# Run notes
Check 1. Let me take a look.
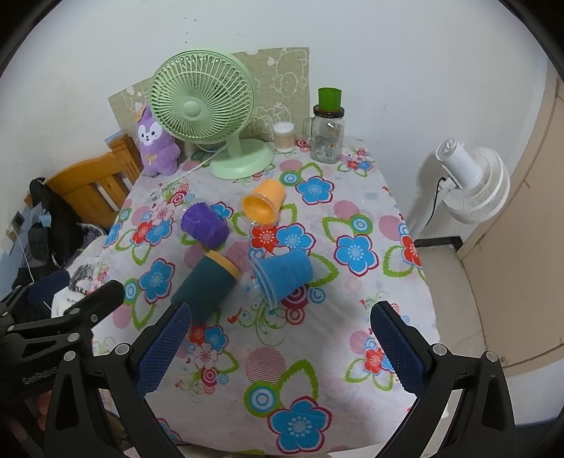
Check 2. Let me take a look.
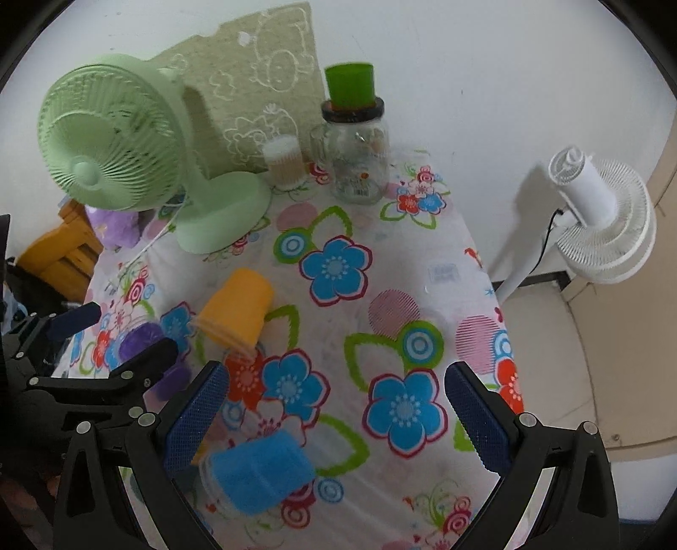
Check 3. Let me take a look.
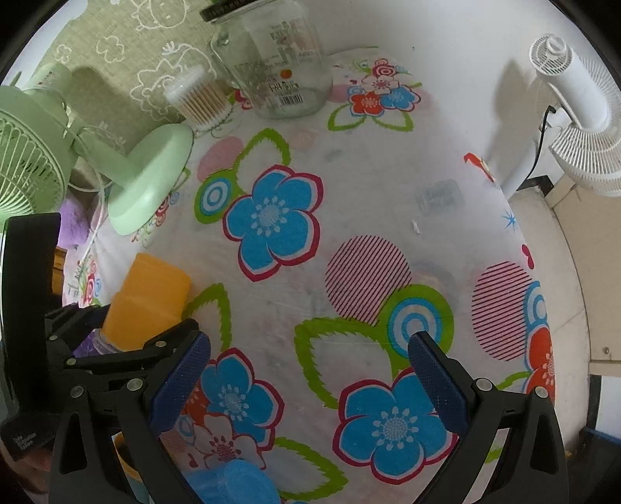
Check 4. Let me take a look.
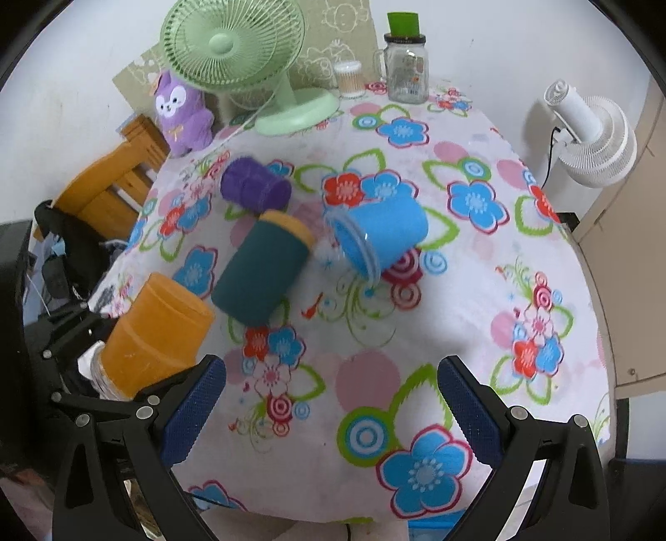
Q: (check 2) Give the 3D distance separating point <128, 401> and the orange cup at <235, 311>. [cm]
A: The distance is about 14.6 centimetres.
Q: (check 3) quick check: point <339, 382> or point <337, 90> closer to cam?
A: That's point <339, 382>.
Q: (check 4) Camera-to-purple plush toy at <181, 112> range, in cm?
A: Depth: 37.1 centimetres.
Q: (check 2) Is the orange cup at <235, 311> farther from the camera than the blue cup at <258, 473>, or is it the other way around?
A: the orange cup
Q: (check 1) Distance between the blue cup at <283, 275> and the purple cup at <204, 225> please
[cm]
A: ~16.8 centimetres
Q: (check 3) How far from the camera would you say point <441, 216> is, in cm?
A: It's roughly 14.0 centimetres from the lens.
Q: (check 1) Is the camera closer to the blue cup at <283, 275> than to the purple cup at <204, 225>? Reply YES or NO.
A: YES
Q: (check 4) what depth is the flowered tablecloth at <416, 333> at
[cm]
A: Depth: 22.1 centimetres.
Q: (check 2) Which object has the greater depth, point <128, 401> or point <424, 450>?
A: The farther one is point <424, 450>.
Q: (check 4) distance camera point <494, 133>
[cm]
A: Roughly 30.8 centimetres from the viewpoint.
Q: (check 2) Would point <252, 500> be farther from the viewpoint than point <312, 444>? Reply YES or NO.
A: NO
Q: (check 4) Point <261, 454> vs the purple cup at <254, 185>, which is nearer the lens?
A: Point <261, 454> is nearer the lens.
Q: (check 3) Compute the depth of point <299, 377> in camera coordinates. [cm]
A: I'd estimate 14.1 centimetres.
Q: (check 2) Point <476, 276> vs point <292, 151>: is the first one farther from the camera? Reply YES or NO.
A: NO
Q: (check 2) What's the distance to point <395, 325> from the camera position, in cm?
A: 25.9 centimetres or so.
